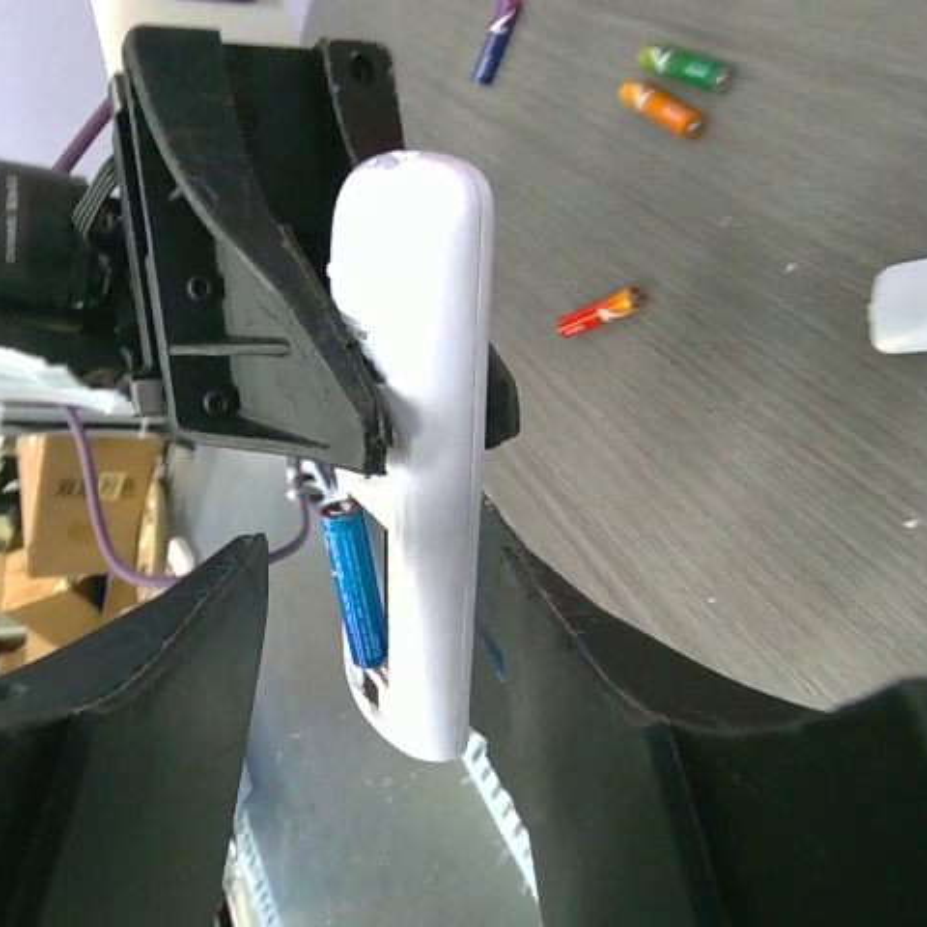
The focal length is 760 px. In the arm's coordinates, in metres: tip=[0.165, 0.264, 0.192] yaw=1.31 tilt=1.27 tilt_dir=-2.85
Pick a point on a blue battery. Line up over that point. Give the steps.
Blue battery: pixel (346, 535)
Going straight down, the gripper lands at: (446, 553)
Error right in the picture ≈ -0.026 m
Error up in the picture ≈ 0.002 m
Picture right, in the arm's axes = (cos(yaw), sin(yaw)) = (cos(1.31), sin(1.31)) = (0.258, 0.966)
Picture up, in the arm's axes = (-sin(yaw), cos(yaw)) = (-0.966, 0.258)
Move = error right × picture right + error up × picture up = -0.026 × (0.258, 0.966) + 0.002 × (-0.966, 0.258) = (-0.009, -0.025) m
New position = tip + move = (0.165, 0.264) + (-0.009, -0.025) = (0.156, 0.239) m
Distance to move = √((-0.009)² + (-0.025)²) = 0.027 m
Already lined up (within 0.02 m)? 0.027 ≥ 0.02, so no
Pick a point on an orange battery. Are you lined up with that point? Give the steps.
Orange battery: pixel (655, 105)
Going straight down, the gripper lands at: (446, 553)
Error right in the picture ≈ -0.063 m, ignoring height (the point only appears right of the landing spot because of the viewpoint)
Error up in the picture ≈ 0.170 m
Picture right, in the arm's axes = (cos(yaw), sin(yaw)) = (cos(1.31), sin(1.31)) = (0.258, 0.966)
Picture up, in the arm's axes = (-sin(yaw), cos(yaw)) = (-0.966, 0.258)
Move = error right × picture right + error up × picture up = -0.063 × (0.258, 0.966) + 0.170 × (-0.966, 0.258) = (-0.180, -0.017) m
New position = tip + move = (0.165, 0.264) + (-0.180, -0.017) = (-0.015, 0.247) m
Distance to move = √((-0.180)² + (-0.017)²) = 0.181 m
Lined up (within 0.02 m)? 0.181 ≥ 0.02, so no
